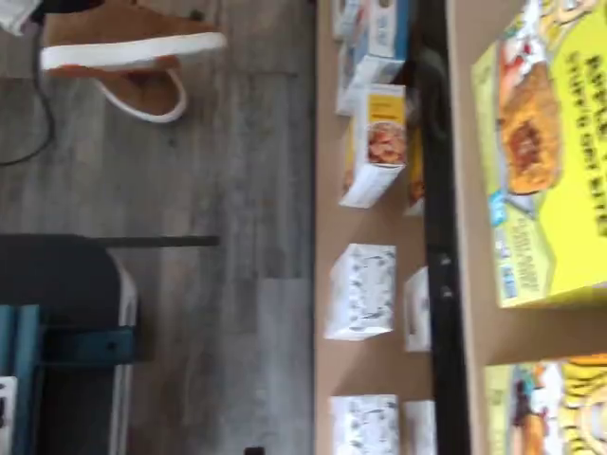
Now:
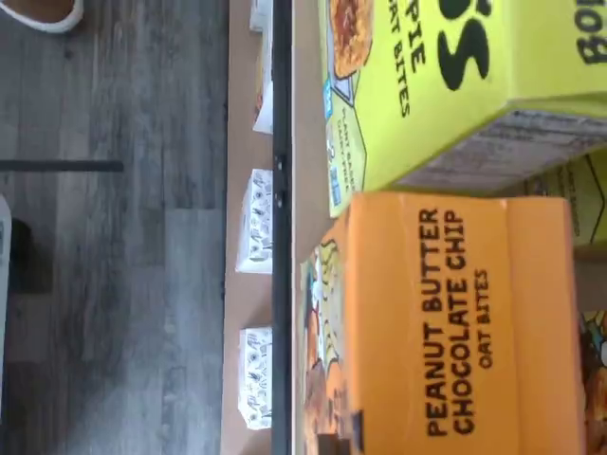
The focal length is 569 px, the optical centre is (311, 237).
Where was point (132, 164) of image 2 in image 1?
[227, 238]
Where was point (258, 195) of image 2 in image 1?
[355, 268]
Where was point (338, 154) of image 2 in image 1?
[513, 255]
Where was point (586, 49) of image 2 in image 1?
out of view
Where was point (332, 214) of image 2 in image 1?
[504, 305]
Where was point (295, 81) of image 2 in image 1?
[462, 191]
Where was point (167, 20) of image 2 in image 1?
[258, 107]
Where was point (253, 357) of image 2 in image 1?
[355, 425]
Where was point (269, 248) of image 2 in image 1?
[367, 319]
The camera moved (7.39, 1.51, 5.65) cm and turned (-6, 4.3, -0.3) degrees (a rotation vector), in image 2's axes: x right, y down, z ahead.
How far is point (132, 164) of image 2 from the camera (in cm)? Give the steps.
Match in image 1: (227, 238)
Lens distortion: small
Without the rotation = (227, 238) rotated by (6, -4.3, 0.3) degrees = (182, 177)
Parallax in x = 182 − 132 = 50 px
Pixels from centre = 182 − 311 = -129 px
Depth = (focal length × move right − pixels from centre × move ahead) ÷ parallax = (569 × 7.39 − (-129) × 5.65) ÷ 50 = (4204.91 − (-728.85)) ÷ 50 = 4933.76 ÷ 50 = 98.7 cm
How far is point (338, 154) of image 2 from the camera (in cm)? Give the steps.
Match in image 1: (513, 255)
Lens distortion: small
Without the rotation = (513, 255) rotated by (6, -4.3, 0.3) degrees = (466, 197)
Parallax in x = 466 − 338 = 128 px
Pixels from centre = 466 − 311 = 155 px
Depth = (focal length × move right − pixels from centre × move ahead) ÷ parallax = (569 × 7.39 − 155 × 5.65) ÷ 128 = (4204.91 − 875.75) ÷ 128 = 3329.16 ÷ 128 = 26.0 cm
